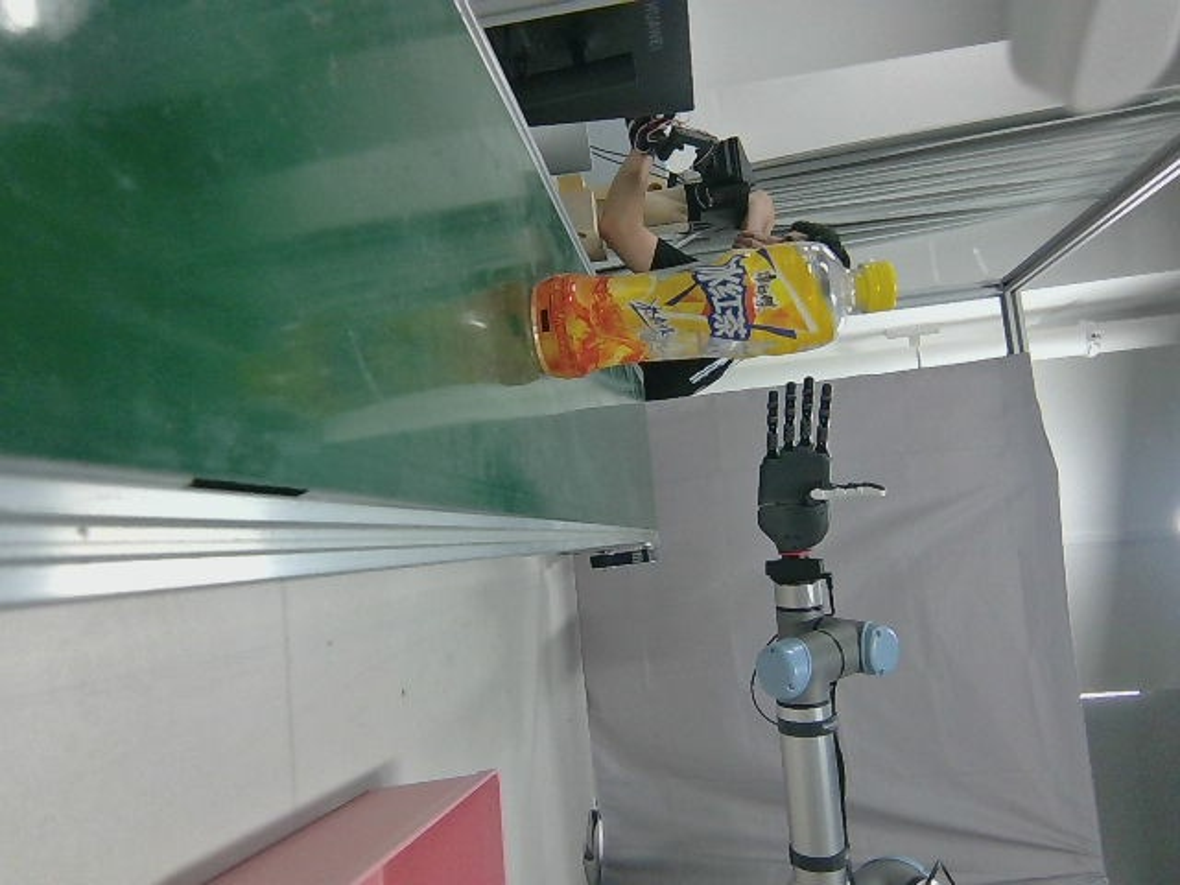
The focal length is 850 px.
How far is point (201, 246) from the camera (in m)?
0.176
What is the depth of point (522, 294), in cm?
50.5
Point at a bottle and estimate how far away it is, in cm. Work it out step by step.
Position in the image: (777, 299)
Edges: (708, 264), (722, 356)
Span in the image = sqrt((722 - 708)^2 + (356 - 264)^2) = 93 px
Real span ≈ 5.7 cm
Distance from the camera = focal length * real span / span in the image = 850 * 5.7 / 93 = 52.1 cm
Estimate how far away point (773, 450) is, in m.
1.343
